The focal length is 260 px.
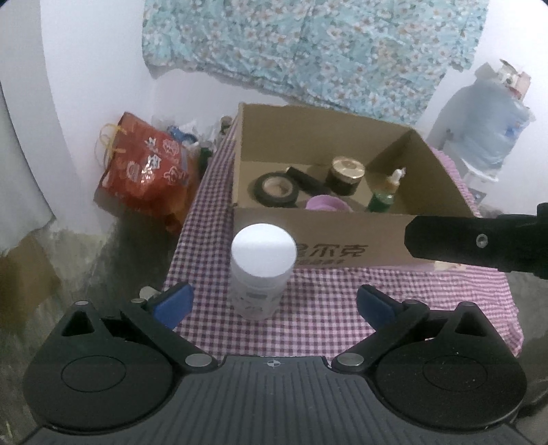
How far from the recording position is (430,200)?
1.095 feet

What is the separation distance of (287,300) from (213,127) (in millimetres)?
924

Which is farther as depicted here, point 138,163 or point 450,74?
point 450,74

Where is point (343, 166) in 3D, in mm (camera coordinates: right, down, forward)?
(103, -86, 375)

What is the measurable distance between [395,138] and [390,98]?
68.3 centimetres

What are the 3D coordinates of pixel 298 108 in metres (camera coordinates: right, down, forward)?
(0.035, -0.169, 0.352)

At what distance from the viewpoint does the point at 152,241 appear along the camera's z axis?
778mm

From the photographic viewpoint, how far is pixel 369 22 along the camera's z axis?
0.666 metres

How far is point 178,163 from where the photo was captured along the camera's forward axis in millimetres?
782

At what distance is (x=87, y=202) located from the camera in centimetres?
62.5

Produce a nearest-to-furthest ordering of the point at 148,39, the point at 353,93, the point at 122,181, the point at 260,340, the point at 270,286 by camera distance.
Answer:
the point at 270,286 < the point at 260,340 < the point at 122,181 < the point at 148,39 < the point at 353,93

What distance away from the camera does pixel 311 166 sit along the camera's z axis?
1.413ft

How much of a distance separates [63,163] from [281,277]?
27.39 inches

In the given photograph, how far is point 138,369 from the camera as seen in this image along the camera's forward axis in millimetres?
50

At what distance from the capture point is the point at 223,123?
958 millimetres

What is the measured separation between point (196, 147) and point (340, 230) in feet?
2.747

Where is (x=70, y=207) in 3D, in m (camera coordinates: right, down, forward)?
(-0.661, -0.052, 0.636)

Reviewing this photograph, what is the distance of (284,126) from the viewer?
37.2 cm

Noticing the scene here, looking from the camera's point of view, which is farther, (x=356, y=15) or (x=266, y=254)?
(x=356, y=15)

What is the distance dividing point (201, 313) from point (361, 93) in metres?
0.991

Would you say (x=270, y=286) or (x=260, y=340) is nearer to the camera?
(x=270, y=286)

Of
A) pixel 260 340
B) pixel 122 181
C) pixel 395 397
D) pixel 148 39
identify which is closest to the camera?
pixel 395 397

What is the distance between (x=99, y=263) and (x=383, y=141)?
2.785 feet
